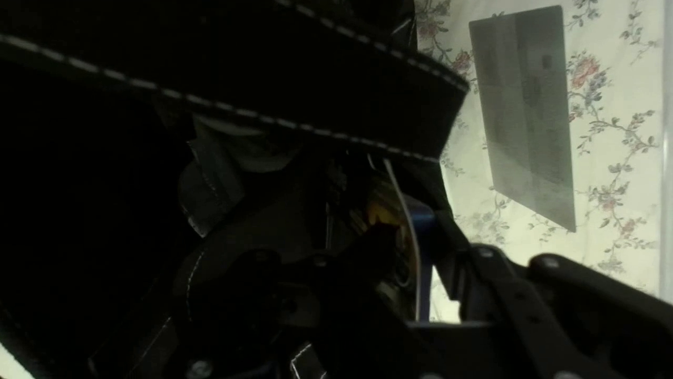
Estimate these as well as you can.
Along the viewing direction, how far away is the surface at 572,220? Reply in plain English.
Measured from the camera, the surface at 572,220 is 26.8 cm away.

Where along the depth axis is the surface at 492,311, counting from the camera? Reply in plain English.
The surface at 492,311 sits 9.3 cm from the camera.

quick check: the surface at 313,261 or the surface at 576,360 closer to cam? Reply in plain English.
Between the surface at 313,261 and the surface at 576,360, the one that comes first in depth is the surface at 576,360.

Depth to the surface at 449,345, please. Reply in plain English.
Seen from the camera, the surface at 449,345 lies at a depth of 8.8 cm.

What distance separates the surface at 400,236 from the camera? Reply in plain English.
From the lens, the surface at 400,236 is about 15.6 cm away.

